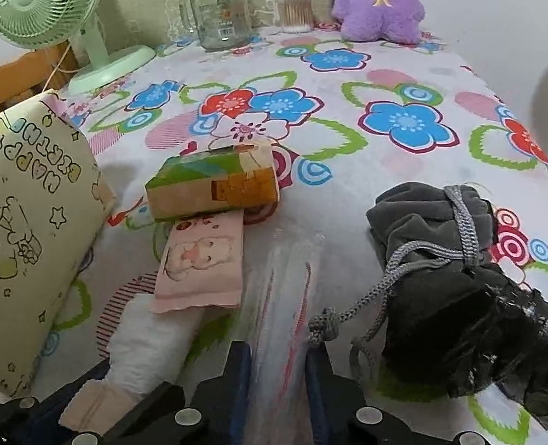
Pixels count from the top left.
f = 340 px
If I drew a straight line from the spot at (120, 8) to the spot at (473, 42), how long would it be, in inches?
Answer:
It comes to 27.3 inches.
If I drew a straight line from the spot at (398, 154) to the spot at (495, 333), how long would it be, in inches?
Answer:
It comes to 6.2 inches.
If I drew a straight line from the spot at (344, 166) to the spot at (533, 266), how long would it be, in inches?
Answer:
It comes to 5.3 inches.
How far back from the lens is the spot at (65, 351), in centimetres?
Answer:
I'd estimate 14.8 centimetres.
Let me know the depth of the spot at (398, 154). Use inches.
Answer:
8.8 inches or so.
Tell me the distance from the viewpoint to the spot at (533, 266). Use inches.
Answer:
5.7 inches from the camera.
